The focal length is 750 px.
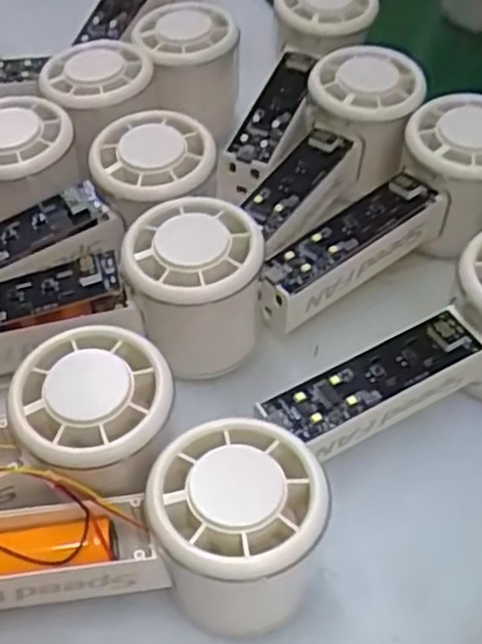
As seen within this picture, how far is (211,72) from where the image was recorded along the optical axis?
1.369ft

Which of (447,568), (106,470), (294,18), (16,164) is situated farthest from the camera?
(294,18)

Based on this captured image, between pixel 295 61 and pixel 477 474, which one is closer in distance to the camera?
pixel 477 474

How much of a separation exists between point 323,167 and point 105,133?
0.108m

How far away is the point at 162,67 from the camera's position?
1.309 feet

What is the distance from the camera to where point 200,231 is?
31.1cm

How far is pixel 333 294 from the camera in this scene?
0.357 metres

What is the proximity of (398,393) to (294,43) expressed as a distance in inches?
9.49

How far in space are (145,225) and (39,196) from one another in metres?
0.061

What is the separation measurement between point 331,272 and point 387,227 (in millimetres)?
36

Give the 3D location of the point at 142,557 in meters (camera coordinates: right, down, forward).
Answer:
(-0.032, 0.077, 0.237)

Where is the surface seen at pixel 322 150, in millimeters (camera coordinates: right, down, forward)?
(40, -84, 387)

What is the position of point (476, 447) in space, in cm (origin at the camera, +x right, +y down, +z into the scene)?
(10.0, 5.4, 32.5)

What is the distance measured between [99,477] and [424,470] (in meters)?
0.142

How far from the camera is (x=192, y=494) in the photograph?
23.3 centimetres

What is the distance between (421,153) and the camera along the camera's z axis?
375 millimetres

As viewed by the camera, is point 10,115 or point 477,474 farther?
point 10,115

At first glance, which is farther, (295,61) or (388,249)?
(295,61)

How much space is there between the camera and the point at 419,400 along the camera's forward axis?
0.312 m

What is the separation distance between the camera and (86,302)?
30.1 cm

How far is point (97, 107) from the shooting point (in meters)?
0.369

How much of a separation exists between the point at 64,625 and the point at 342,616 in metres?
0.100

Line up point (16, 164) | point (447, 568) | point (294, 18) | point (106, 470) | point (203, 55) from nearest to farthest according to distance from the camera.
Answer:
1. point (106, 470)
2. point (447, 568)
3. point (16, 164)
4. point (203, 55)
5. point (294, 18)
